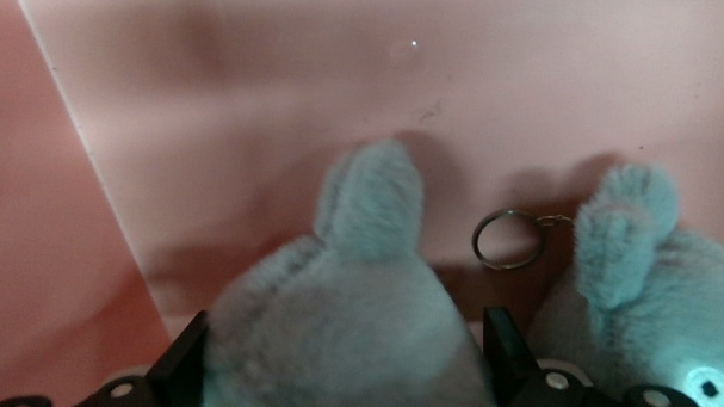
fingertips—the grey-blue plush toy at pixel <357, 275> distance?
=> approx. 5.2 centimeters
